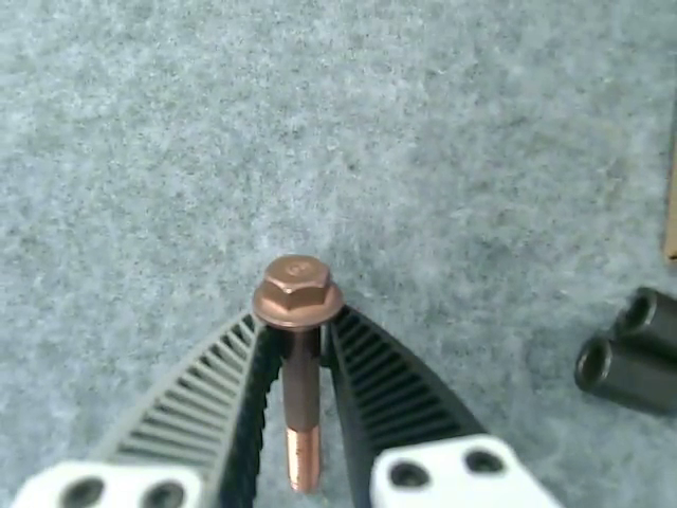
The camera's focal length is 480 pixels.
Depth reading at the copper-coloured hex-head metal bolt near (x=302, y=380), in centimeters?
12.4
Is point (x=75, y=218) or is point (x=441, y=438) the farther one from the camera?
point (x=75, y=218)
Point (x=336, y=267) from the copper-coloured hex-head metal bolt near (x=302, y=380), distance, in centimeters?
4.4
